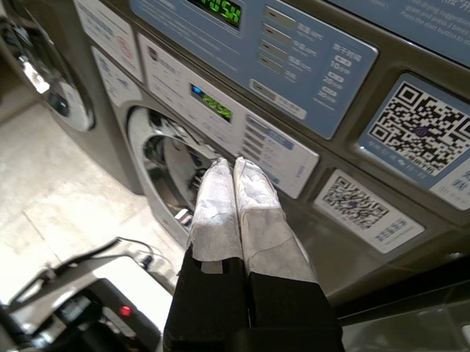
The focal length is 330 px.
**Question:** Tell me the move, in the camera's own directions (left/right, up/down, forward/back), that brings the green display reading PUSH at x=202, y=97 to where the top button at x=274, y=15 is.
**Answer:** right 60 millimetres, up 22 millimetres, back 162 millimetres

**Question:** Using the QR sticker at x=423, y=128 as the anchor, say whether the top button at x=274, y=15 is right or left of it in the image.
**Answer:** left

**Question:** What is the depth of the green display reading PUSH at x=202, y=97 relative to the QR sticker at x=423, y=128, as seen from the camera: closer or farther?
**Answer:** farther

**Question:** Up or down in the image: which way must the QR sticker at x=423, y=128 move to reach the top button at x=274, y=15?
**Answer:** up

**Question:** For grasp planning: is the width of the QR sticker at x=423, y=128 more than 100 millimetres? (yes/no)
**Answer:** no

